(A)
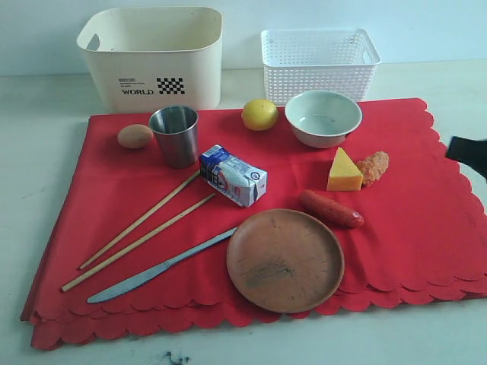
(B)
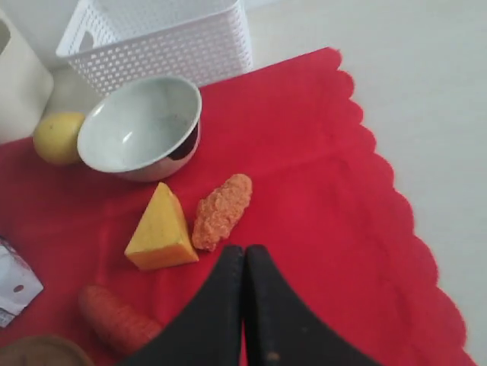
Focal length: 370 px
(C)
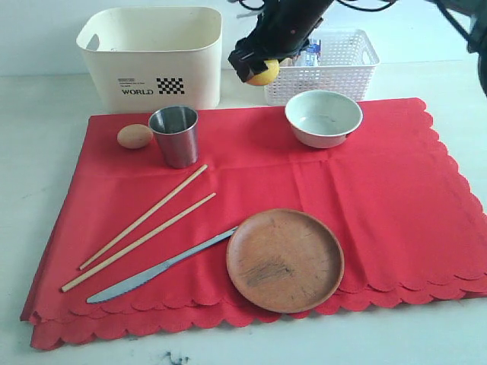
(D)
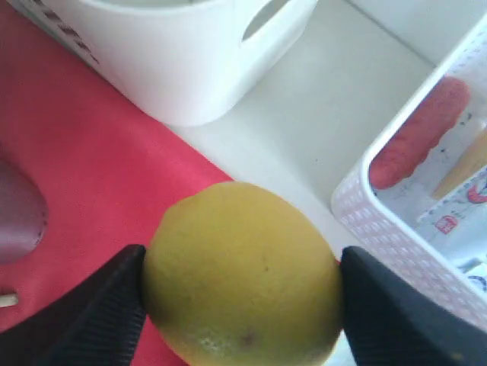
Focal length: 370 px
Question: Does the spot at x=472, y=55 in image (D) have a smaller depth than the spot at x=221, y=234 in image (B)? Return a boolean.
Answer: true

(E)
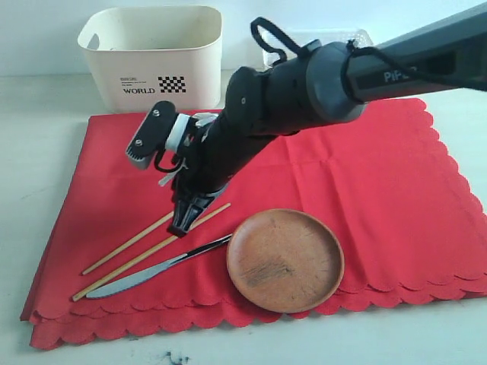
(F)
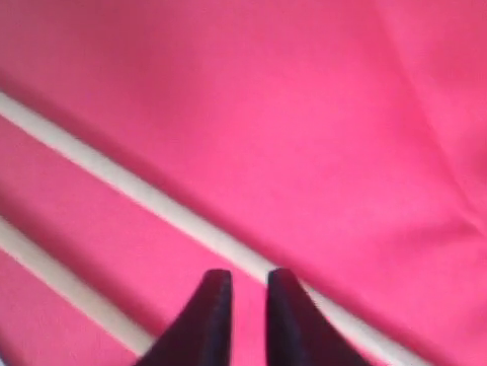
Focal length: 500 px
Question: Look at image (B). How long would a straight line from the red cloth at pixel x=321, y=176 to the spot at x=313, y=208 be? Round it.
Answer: about 3 cm

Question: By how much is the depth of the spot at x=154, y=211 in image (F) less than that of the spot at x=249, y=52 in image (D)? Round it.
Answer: 3 cm

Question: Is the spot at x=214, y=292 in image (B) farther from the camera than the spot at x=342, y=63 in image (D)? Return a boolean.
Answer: false

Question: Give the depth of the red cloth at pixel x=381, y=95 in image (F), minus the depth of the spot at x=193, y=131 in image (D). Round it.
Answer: -8 cm

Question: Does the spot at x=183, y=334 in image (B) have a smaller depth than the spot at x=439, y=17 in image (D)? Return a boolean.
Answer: true

